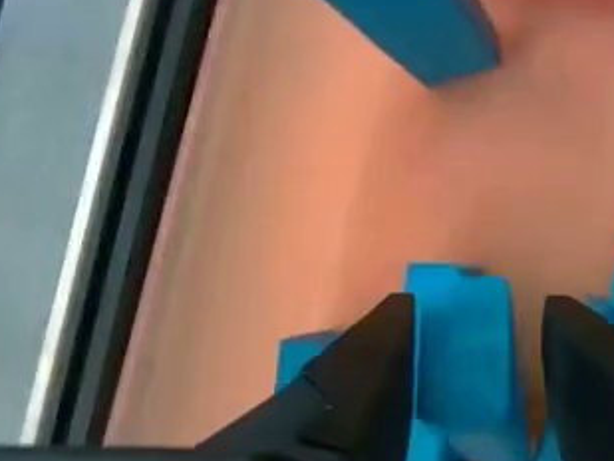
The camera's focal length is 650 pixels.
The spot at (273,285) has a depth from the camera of 20 centimetres.
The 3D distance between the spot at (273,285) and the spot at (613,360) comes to 14 centimetres.
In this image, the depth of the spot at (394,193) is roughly 19 centimetres.
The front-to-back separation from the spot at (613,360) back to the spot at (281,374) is 9 centimetres.
